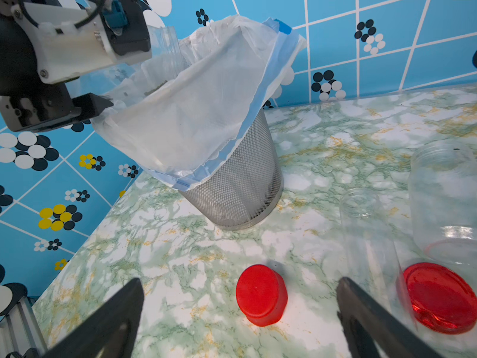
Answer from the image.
Scanning sideways across the image, starting from which edge, left or right, would the red lid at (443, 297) turn up sooner? Return JSON.
Answer: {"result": "right"}
From the camera's point of view, which way should the gripper move to reach the red lid, left or right? Return JSON.
Answer: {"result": "right"}
